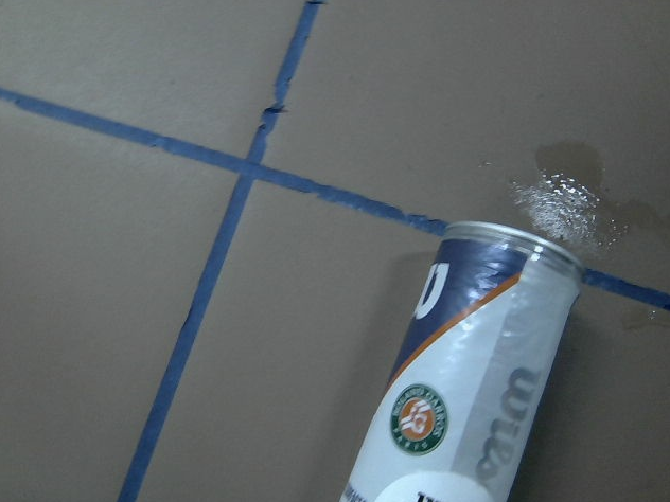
i need the depth for point (x=146, y=474)
In millimetres, please. -> about 283 mm
Judge whether point (x=7, y=393) lies more than 130 mm away from the camera. (Y/N) -> Y
Is distance camera to point (x=331, y=88) smaller than 200 mm? (Y/N) -> N
camera to point (x=598, y=124) distance pls
In millimetres, please. -> about 324 mm
Find the distance between point (x=384, y=77) and point (x=331, y=88). In millimetres, please. -> about 36 mm
What distance is point (x=146, y=267) from the camera at? In millimetres, please. -> about 305 mm
Tell me the distance from the viewpoint to point (x=616, y=122). In millimetres, please. -> about 325 mm
Let me check the distance from point (x=616, y=122) to point (x=7, y=393). In millimetres, please. -> about 417 mm
